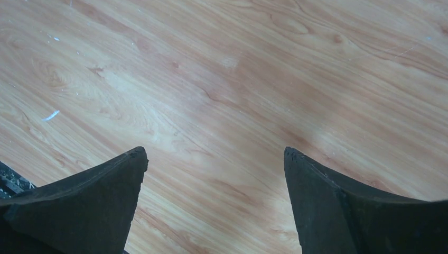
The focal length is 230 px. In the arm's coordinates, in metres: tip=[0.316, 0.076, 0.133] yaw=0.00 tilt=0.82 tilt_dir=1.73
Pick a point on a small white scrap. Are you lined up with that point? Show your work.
Small white scrap: pixel (56, 112)
Where the gripper would land if lowered vertically: (235, 133)
Offset right in the image ≈ -0.254 m
Offset up in the image ≈ 0.026 m
Image right, in the arm's axes = (cos(yaw), sin(yaw)) = (cos(0.00), sin(0.00)) = (1.000, 0.000)
Image up, in the arm's axes = (-sin(yaw), cos(yaw)) = (0.000, 1.000)
Move = offset right × image right + offset up × image up = -0.254 × (1.000, 0.000) + 0.026 × (0.000, 1.000) = (-0.254, 0.026) m
Goal = tip + move = (0.316, 0.076) + (-0.254, 0.026) = (0.062, 0.102) m
Distance to move = √((-0.254)² + 0.026²) = 0.255 m
Lined up (within 0.02 m)? 0.255 ≥ 0.02, so no
